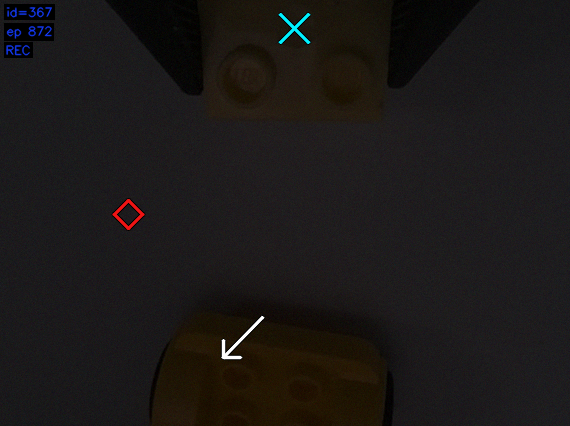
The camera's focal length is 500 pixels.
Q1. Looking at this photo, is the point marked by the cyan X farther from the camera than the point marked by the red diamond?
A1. No.

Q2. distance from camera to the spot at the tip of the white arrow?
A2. 123 mm.

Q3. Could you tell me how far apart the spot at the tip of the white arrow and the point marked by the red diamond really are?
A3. 46 mm.

